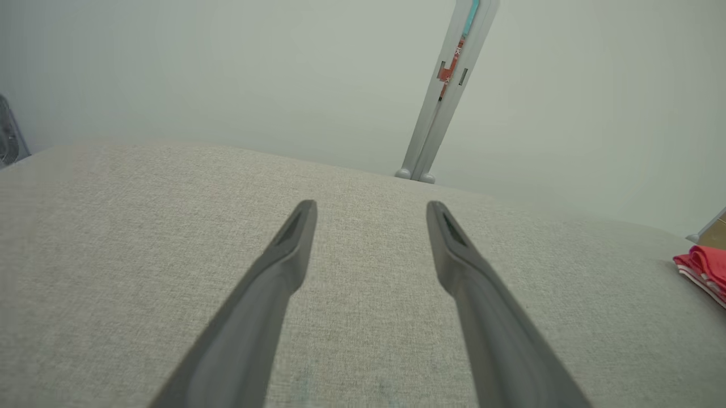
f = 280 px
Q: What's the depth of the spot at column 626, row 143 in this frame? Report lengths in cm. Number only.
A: 67.2
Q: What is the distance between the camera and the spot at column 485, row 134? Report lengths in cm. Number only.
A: 66.1
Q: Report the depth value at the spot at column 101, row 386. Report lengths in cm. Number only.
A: 13.4
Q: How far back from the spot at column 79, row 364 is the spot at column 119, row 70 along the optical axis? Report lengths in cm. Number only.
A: 43.4
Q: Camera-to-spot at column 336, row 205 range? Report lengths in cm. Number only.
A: 29.8
